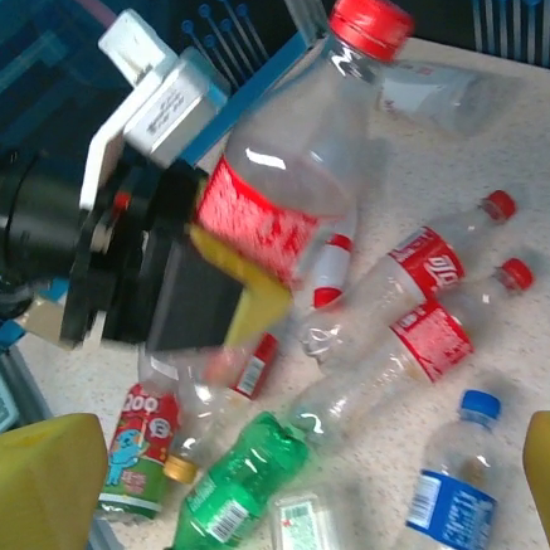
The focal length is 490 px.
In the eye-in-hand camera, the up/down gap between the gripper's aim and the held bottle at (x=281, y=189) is 0.006 m up.
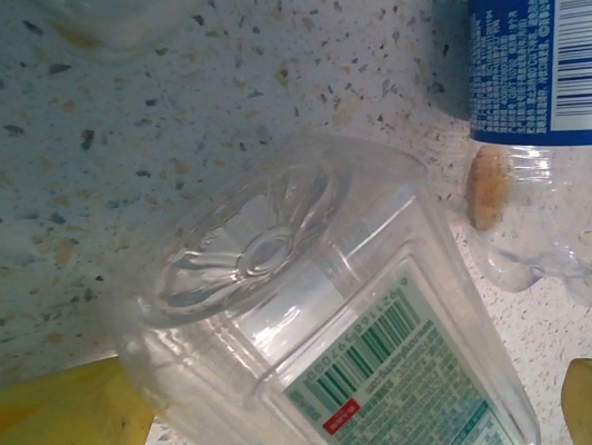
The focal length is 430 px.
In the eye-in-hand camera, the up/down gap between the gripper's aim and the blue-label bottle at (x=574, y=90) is 0.055 m up.
